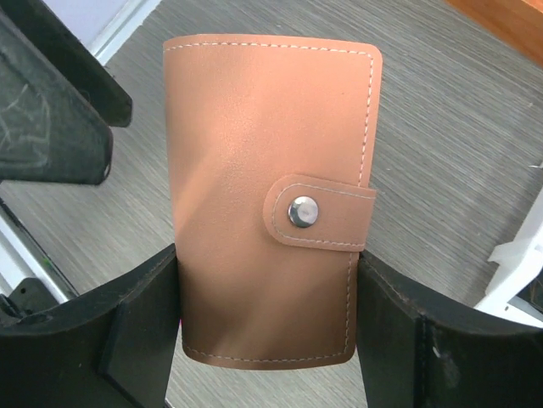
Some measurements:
[request] Let me know whether the spot at 271,137 is farther from the camera than 0.051 metres. Reply YES or NO.
[reply] YES
[request] The spot at 462,197 and the spot at 359,229: which one is nearer to the camera?
[reply] The spot at 359,229
[request] In terms of distance to the camera, which is greater: the spot at 151,75 or the spot at 242,232?
[reply] The spot at 151,75
[request] Say which is nearer to the lens: the spot at 417,386 or the spot at 211,257.
[reply] The spot at 417,386
[request] Measure the straight-line distance from the spot at 359,229 to the spot at 211,257. Round it.
[reply] ~0.05 metres
